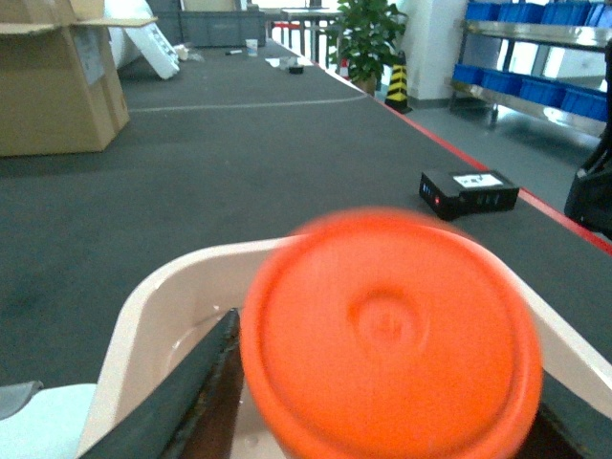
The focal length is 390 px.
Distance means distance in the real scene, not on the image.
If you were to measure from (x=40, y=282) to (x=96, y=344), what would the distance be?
154 millimetres

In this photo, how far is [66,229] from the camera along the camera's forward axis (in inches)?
22.88

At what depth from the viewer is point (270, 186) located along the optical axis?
716mm

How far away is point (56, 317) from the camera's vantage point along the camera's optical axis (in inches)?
16.54

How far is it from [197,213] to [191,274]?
0.41 m

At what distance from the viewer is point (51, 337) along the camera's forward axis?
39.7 cm

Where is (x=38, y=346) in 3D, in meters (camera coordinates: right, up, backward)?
(-0.277, -0.109, -0.386)

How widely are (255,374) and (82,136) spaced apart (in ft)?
3.10

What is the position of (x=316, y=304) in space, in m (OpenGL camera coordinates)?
(0.001, -0.012, -0.068)

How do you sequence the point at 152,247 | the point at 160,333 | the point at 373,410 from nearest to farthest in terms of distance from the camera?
the point at 373,410 < the point at 160,333 < the point at 152,247

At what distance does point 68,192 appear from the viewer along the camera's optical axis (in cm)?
69.0

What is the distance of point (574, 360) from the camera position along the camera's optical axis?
19.5 cm

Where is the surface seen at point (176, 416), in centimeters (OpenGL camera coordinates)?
(-2.3, -3.0, -6.3)

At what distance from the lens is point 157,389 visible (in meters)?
0.07

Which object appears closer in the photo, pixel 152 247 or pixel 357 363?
pixel 357 363

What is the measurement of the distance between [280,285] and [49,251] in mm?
587

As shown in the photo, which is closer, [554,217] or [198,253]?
[198,253]

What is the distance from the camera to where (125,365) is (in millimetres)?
180

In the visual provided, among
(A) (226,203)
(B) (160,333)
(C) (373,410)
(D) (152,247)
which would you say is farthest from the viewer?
(A) (226,203)

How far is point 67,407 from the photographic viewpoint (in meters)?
0.33

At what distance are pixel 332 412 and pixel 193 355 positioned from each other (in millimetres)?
30
